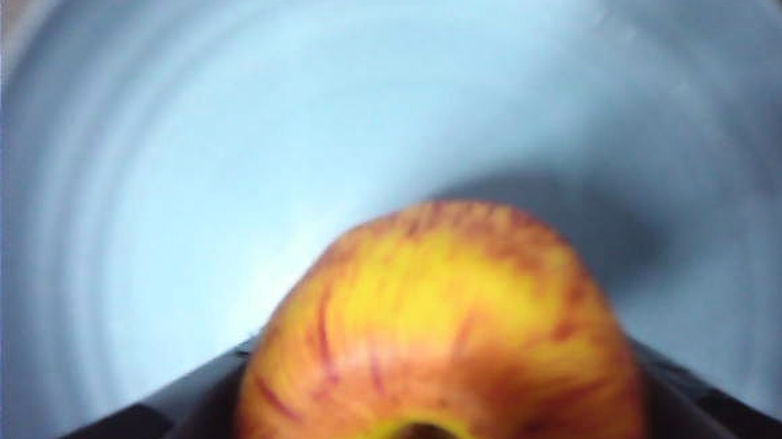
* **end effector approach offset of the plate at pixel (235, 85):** 2.8 cm.
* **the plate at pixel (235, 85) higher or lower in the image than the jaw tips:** Higher.
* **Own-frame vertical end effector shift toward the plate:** Up.
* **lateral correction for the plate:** Left: 4.8 cm.
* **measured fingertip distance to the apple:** 5.6 cm.
